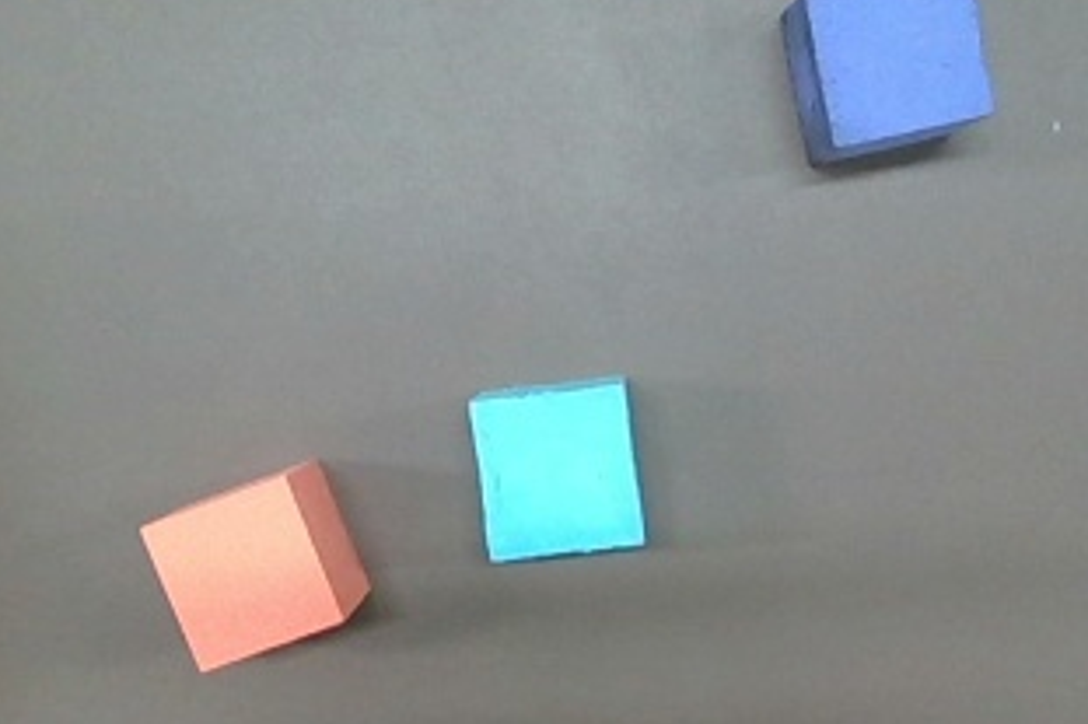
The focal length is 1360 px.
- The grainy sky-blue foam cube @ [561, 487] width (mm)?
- That'd be about 57 mm.
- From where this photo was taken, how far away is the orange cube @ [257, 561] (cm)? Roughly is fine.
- About 50 cm.
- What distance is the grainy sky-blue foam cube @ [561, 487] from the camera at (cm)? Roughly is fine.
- About 50 cm from the camera.
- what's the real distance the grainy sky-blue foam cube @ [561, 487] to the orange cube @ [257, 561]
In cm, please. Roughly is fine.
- About 12 cm, straight-line.
